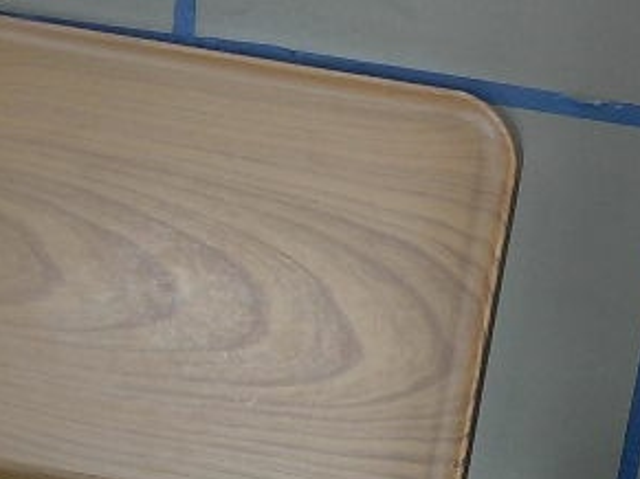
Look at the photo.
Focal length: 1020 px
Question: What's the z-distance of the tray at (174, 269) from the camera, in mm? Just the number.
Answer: 504

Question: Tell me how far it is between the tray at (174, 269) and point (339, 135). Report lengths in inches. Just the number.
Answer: 4.1

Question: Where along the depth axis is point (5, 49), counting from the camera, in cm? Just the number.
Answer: 50.5

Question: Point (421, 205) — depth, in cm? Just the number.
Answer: 48.6

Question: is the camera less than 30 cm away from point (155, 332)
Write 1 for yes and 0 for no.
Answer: 0

